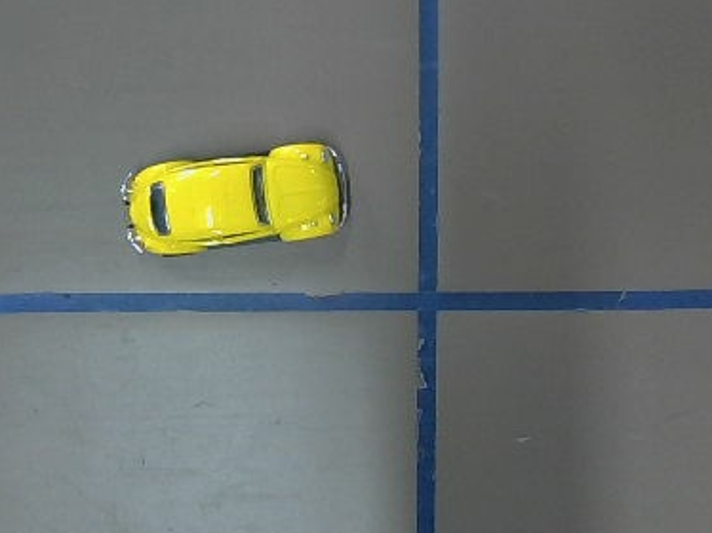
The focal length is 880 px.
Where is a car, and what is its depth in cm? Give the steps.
Location: (288, 193)
Edge pixels: (125, 212), (347, 186)
Apparent size = √((347 - 125)² + (212 - 186)²) = 224 px
Actual size ≈ 11.3 cm
Depth = focal length × actual size / apparent size = 880 × 11.3 / 224 = 44.4 cm
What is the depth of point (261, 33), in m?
0.45
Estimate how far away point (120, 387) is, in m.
0.47
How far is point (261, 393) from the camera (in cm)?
47.0
